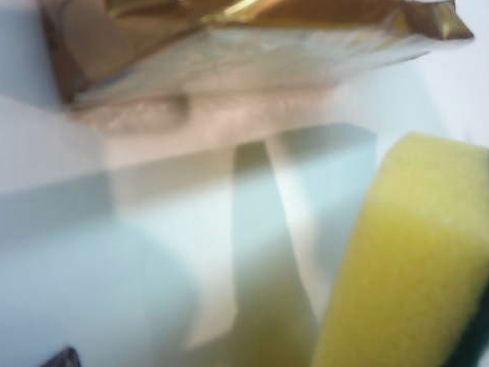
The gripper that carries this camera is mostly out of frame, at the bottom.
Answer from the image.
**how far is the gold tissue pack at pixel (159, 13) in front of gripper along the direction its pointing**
0.9 cm.

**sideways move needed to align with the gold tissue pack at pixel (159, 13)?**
Left 1.2 cm.

